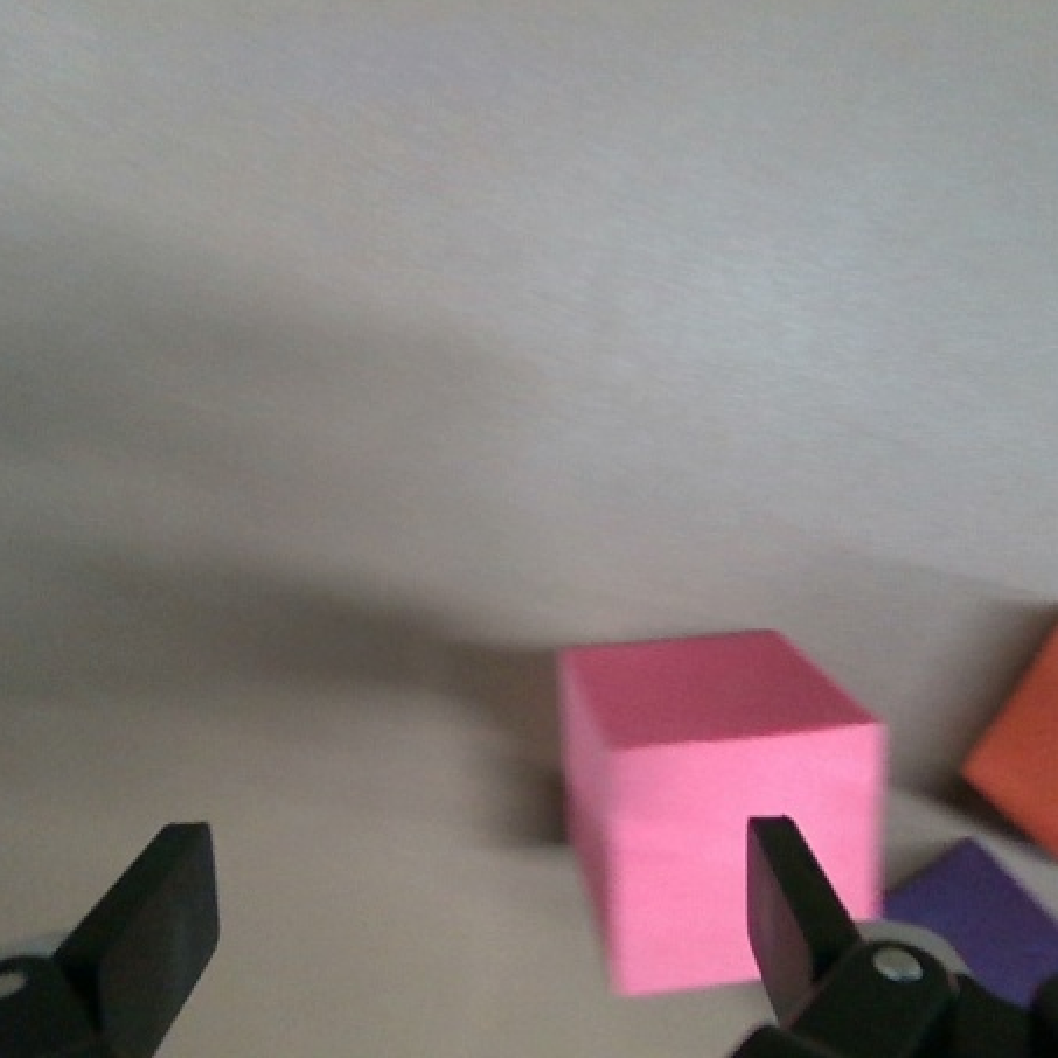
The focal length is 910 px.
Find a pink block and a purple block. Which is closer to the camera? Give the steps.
Pink block: at (694, 736), depth ≈ 19.1 cm
Purple block: at (961, 895), depth ≈ 25.4 cm
Compare the depths: 19.1 < 25.4
Answer: pink block
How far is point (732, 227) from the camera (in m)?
0.221
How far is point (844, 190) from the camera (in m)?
0.222
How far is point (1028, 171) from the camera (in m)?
0.225
